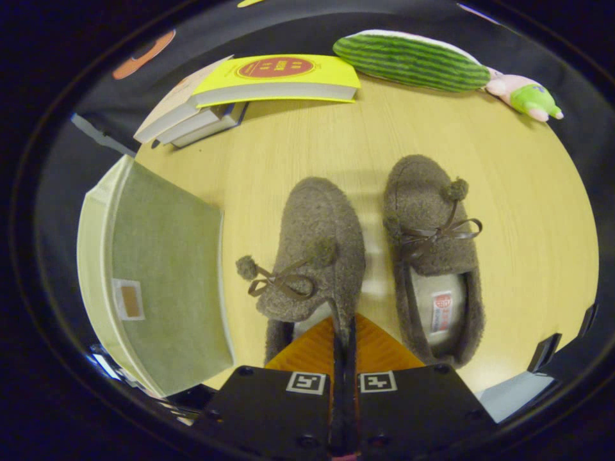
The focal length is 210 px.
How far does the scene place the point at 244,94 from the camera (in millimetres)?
259

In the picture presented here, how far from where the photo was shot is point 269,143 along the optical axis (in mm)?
308

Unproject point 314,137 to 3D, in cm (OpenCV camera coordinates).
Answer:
(0.5, -16.0, 28.9)

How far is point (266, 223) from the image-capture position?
0.886 ft

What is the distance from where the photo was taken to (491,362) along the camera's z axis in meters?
0.137

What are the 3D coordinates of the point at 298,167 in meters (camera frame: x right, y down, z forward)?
(-0.014, -0.100, 0.280)

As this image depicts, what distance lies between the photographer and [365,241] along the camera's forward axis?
230mm

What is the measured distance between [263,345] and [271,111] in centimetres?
43.9

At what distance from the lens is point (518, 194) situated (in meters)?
0.184

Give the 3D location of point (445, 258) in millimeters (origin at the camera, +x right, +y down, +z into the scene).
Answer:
(104, 24, 134)

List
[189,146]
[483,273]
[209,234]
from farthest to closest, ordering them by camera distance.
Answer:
[189,146], [209,234], [483,273]

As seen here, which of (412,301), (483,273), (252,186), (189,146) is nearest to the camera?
(412,301)

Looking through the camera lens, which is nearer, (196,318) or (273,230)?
(196,318)

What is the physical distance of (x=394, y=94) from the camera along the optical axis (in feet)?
0.923

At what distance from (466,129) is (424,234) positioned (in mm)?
266

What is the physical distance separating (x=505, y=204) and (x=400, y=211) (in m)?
0.190

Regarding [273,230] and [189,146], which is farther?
[189,146]

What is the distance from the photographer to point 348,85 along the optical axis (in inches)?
10.05

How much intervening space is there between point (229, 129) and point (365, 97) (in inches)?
10.36

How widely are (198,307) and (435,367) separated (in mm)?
240

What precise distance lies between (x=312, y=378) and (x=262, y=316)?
19.4cm

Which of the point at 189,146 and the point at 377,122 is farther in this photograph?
the point at 189,146

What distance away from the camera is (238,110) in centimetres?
33.5
